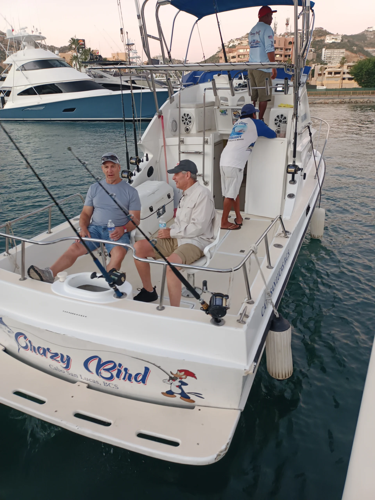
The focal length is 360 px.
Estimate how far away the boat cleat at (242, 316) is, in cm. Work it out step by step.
Opposite edges: (246, 306), (238, 322)
Real span ≈ 11.8 cm
Span in the image = √((246 - 238)² + (322 - 306)²) = 18 px
Distance from the camera = focal length × real span / span in the image = 360 × 11.8 / 18 = 236.0 cm
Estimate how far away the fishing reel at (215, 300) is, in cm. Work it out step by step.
Opposite edges: (204, 280), (222, 325)
Real span ≈ 29.3 cm
Span in the image = √((222 - 204)² + (325 - 280)²) = 48 px
Distance from the camera = focal length × real span / span in the image = 360 × 29.3 / 48 = 219.8 cm
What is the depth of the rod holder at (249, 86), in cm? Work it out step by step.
Opposite edges: (247, 78), (250, 96)
Real span ≈ 26.0 cm
Span in the image = √((250 - 247)² + (96 - 78)²) = 18 px
Distance from the camera = focal length × real span / span in the image = 360 × 26.0 / 18 = 520.0 cm
